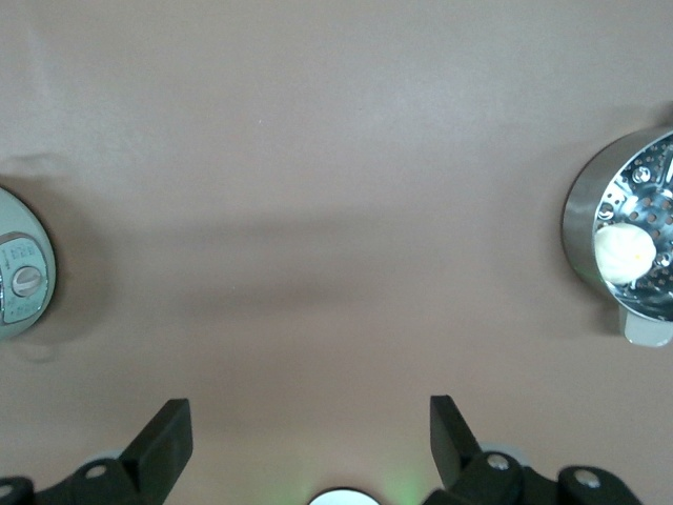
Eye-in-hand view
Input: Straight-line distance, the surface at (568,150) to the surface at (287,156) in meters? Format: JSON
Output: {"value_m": 0.370}
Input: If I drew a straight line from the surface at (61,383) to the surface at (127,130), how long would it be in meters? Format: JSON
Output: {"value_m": 0.430}
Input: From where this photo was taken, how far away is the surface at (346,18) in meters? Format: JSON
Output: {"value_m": 0.509}
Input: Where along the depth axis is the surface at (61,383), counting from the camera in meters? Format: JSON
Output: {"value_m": 0.664}
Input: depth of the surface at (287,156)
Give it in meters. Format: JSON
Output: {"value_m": 0.554}
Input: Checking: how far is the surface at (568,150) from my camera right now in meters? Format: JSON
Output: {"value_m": 0.527}
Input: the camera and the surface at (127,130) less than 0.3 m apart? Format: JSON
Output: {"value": false}
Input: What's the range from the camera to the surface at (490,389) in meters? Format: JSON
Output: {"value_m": 0.614}
